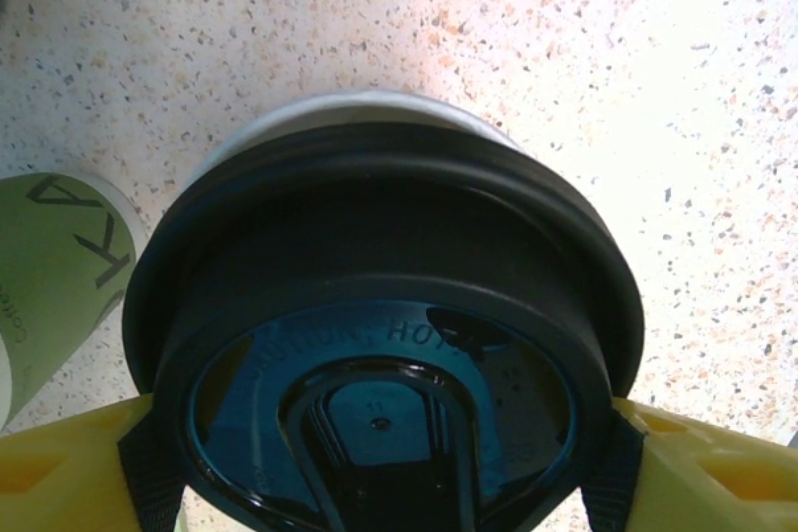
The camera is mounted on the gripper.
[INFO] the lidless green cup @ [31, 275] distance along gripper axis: 0.06 m
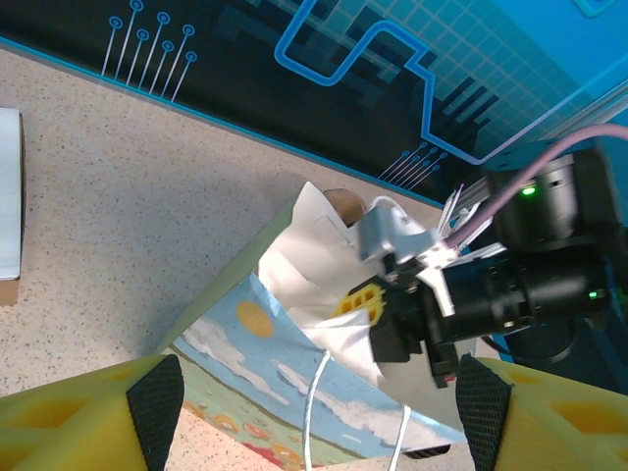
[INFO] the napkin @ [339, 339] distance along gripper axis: 0.16 m
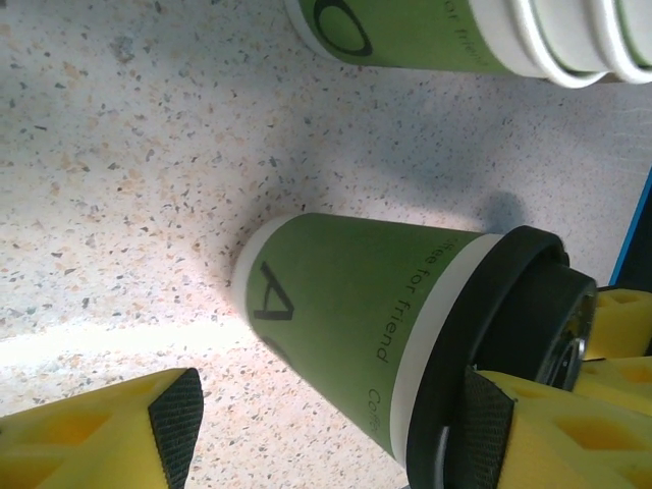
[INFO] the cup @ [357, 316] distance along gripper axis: 0.03 m
